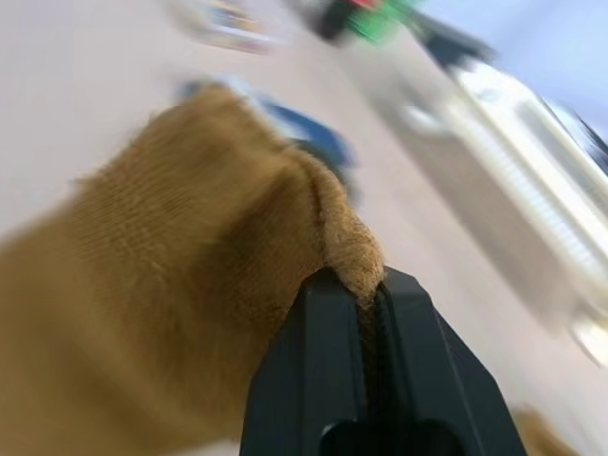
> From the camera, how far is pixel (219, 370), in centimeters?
Approximately 10.3 centimeters.
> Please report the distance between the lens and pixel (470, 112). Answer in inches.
About 21.6 inches.
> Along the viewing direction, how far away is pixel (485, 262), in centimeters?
I'd estimate 53.9 centimeters.
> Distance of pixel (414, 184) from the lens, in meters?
0.551 meters from the camera.
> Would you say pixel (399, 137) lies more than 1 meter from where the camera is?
No
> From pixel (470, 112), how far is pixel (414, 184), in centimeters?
10.3 centimeters or so.
